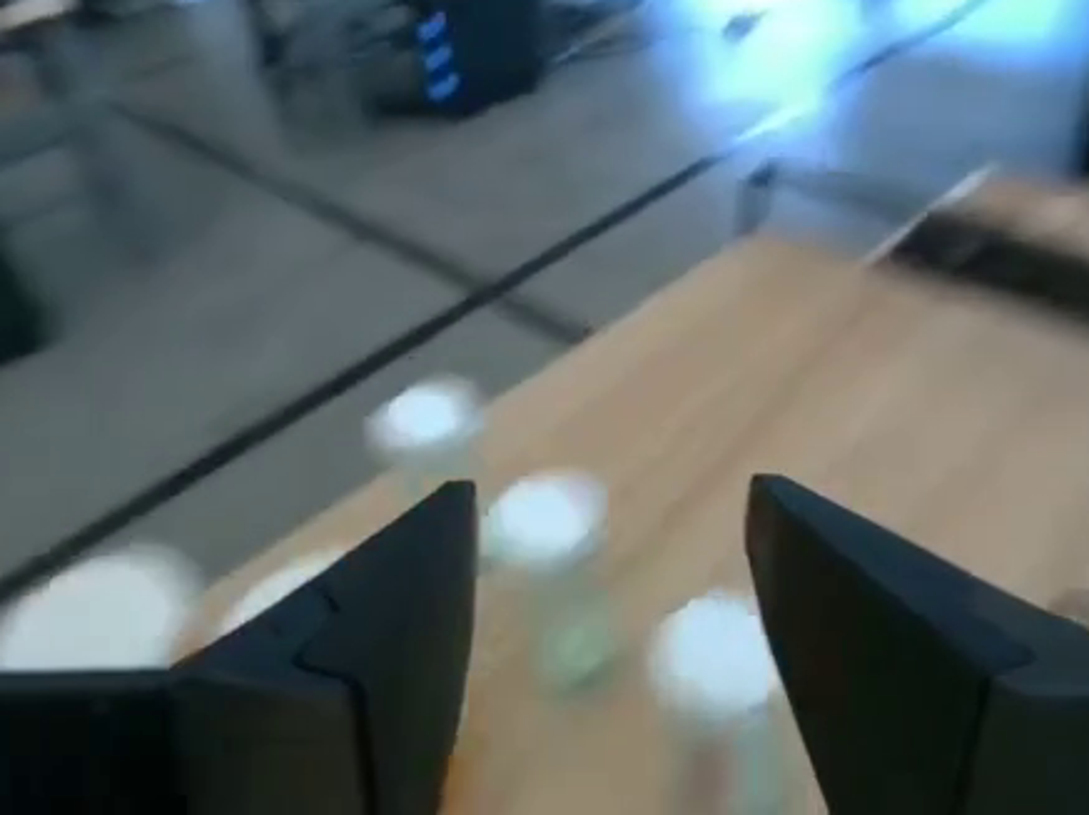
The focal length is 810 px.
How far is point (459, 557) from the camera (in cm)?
8.9
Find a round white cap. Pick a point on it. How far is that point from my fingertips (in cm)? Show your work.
Where the fingertips would meet: pixel (611, 515), depth: about 11.0 cm
Round white cap: pixel (713, 669), depth: about 15.9 cm
Ahead = object depth - fingertip depth = 15.9 - 11.0 = 4.9 cm
Right of the fingertips: about 2.5 cm
Down from the fingertips: about 3.9 cm
Distance = sqrt(ahead^2 + right^2 + down^2) = sqrt(4.9^2 + 2.5^2 + 3.9^2) = 6.7 cm
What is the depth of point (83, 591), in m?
0.186
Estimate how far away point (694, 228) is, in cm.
233.5
